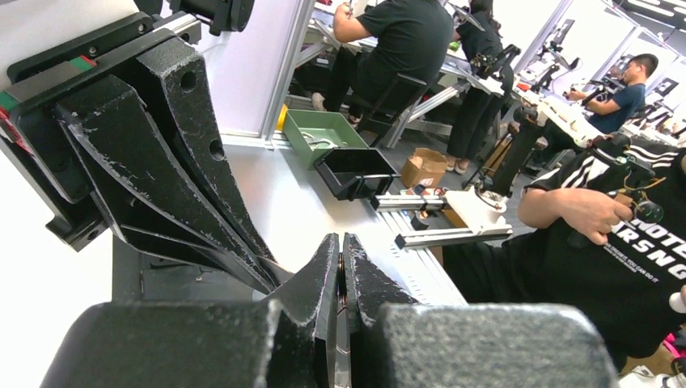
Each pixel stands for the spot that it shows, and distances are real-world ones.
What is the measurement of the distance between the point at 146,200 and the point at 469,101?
299.0 cm

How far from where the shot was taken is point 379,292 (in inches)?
3.28

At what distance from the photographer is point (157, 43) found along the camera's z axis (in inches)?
4.96

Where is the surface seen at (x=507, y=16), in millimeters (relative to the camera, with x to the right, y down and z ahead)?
(1422, -1606, 3078)

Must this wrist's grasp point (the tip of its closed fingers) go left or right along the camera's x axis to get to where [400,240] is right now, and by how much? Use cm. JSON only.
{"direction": "right", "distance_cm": 12.0}

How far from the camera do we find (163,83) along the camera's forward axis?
0.402 ft

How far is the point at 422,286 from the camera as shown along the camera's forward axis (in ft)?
2.376

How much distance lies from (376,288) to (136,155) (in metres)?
0.099

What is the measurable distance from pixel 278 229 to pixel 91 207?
52.3 cm

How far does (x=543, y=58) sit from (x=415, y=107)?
147.3 centimetres

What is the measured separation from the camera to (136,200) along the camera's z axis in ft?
0.509

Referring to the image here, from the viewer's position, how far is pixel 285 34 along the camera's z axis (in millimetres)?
741

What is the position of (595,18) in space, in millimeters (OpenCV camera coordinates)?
(2401, -1733, 3342)

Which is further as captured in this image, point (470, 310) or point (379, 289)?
point (379, 289)

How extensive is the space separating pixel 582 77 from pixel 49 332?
4627 millimetres

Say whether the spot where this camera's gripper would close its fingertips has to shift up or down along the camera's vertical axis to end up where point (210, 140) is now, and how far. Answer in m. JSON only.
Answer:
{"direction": "up", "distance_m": 0.043}

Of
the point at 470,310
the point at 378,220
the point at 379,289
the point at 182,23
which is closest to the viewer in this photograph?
the point at 470,310

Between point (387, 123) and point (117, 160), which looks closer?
point (117, 160)

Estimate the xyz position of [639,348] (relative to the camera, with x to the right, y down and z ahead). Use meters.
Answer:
(0.696, 0.361, 0.825)

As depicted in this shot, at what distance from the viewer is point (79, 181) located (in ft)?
0.436

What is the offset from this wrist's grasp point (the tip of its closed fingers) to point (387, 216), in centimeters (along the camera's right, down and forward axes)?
(10.1, 2.8, 71.7)

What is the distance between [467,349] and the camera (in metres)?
0.031

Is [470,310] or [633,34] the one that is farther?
[633,34]

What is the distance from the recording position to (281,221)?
707 millimetres

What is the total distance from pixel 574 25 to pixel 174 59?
4.185 metres

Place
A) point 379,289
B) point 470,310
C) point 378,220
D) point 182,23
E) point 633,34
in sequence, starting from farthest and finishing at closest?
point 633,34
point 378,220
point 182,23
point 379,289
point 470,310

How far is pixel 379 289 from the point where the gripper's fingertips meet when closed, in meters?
0.065
